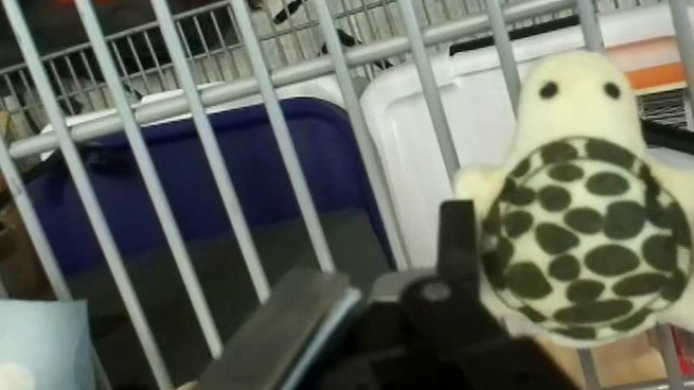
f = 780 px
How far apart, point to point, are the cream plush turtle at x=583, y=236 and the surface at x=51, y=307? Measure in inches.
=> About 5.4 in.
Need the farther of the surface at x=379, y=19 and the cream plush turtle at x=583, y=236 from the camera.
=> The surface at x=379, y=19.
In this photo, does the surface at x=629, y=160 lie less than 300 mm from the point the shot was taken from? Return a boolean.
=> True
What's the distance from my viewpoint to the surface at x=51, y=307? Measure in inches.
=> About 8.4 in.
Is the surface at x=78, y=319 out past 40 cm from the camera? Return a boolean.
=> False
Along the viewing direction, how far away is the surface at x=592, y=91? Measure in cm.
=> About 15.8 cm.
